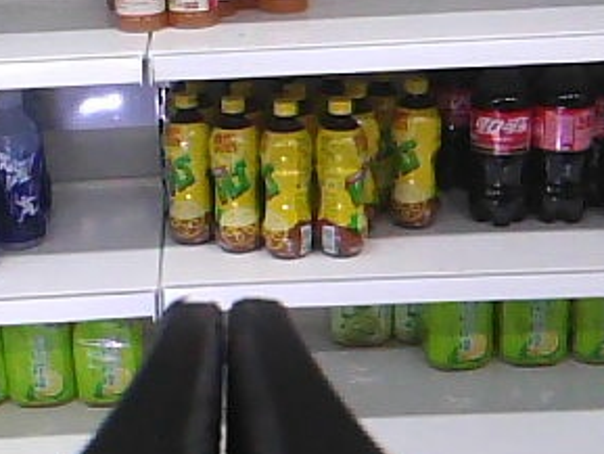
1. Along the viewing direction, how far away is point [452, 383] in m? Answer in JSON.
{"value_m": 1.52}
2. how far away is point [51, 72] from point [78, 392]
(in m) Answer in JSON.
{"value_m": 0.55}
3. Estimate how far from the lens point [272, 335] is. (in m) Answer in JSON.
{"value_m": 0.11}
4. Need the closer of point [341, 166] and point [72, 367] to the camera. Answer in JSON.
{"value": "point [341, 166]"}
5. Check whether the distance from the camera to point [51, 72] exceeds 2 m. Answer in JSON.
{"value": false}
